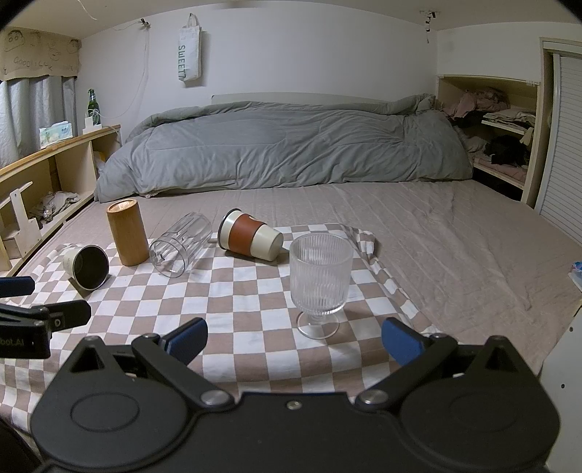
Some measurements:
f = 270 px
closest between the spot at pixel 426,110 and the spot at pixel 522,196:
The spot at pixel 522,196.
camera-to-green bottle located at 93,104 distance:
99.4 centimetres.
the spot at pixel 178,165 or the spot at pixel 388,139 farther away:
The spot at pixel 388,139.
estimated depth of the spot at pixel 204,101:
120.5 centimetres.
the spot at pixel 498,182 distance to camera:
111.9 centimetres.
